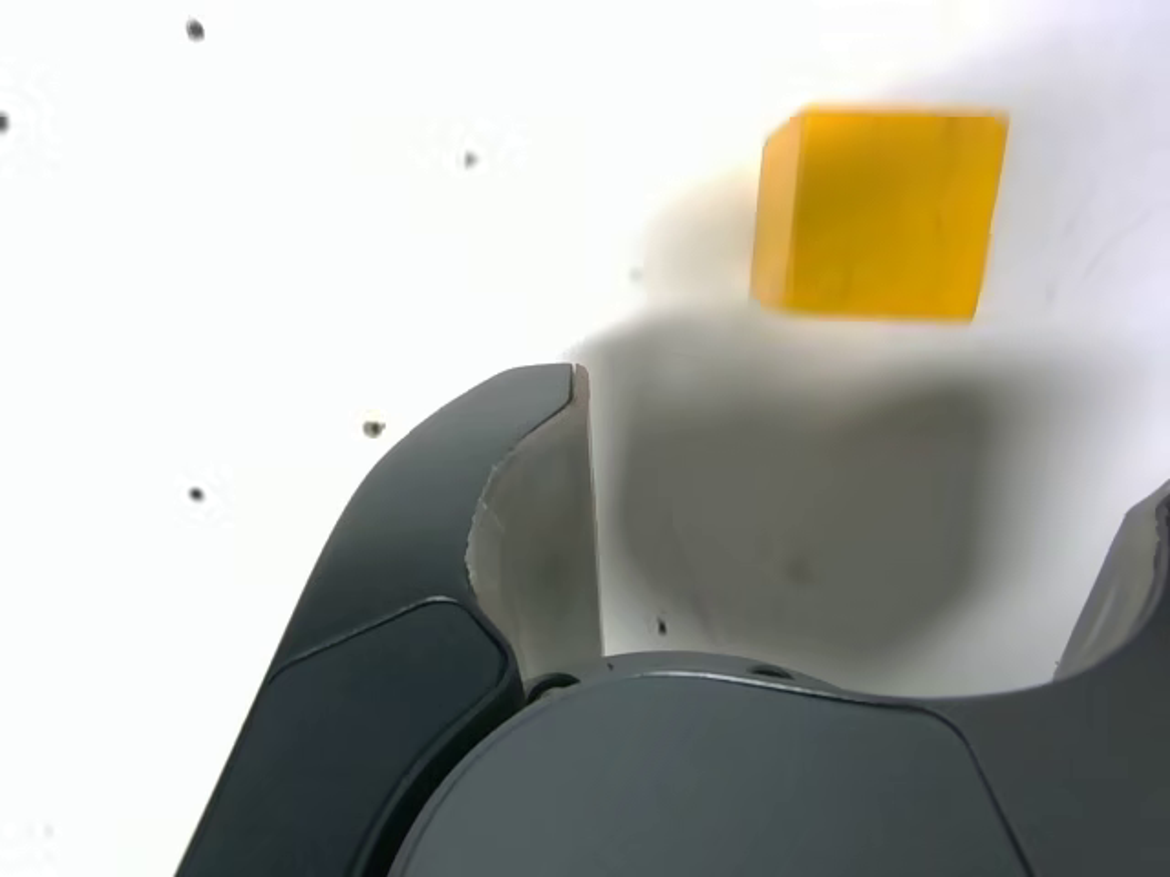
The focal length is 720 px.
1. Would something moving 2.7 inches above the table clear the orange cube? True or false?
true
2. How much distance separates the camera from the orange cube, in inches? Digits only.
5.7
